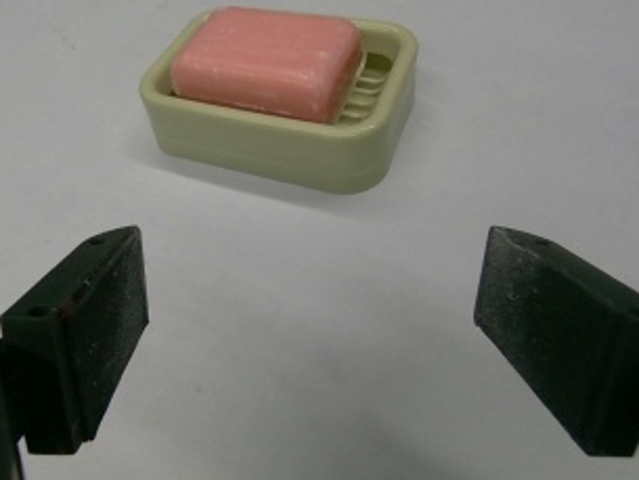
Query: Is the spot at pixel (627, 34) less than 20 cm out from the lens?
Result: no
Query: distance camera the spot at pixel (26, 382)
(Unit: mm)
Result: about 63 mm
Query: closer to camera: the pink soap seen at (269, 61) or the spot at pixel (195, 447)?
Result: the spot at pixel (195, 447)
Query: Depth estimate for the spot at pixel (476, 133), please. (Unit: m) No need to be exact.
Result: about 0.22 m
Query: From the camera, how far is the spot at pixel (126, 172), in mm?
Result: about 223 mm
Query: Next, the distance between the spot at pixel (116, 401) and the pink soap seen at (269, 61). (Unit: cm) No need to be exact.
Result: about 15 cm
